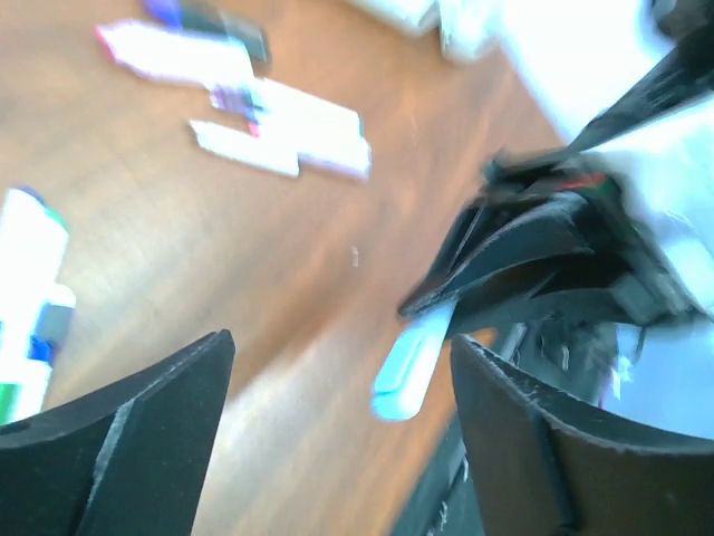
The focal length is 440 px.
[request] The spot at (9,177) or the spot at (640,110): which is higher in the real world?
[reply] The spot at (640,110).
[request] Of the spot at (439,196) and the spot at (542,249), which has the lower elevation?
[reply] The spot at (439,196).
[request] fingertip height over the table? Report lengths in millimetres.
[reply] 166 millimeters.
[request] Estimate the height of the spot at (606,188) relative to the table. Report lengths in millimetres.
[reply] 224 millimeters.
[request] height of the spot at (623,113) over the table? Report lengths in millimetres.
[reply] 221 millimeters.
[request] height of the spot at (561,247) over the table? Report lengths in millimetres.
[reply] 203 millimeters.
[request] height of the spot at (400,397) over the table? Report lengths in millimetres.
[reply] 136 millimeters.
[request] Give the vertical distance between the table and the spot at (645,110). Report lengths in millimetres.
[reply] 230 millimeters.
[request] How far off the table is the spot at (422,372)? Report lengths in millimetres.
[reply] 134 millimeters.
